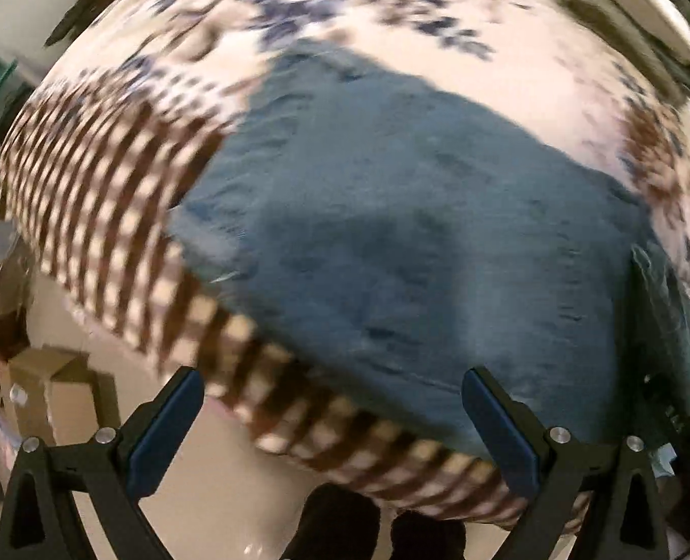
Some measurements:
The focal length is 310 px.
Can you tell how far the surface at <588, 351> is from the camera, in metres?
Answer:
0.16 metres
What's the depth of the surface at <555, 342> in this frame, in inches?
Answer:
7 inches
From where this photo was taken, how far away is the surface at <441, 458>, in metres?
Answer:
0.17 metres
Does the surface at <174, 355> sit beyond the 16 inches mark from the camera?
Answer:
No
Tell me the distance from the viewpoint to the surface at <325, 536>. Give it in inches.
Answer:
15 inches
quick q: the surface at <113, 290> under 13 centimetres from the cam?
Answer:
No
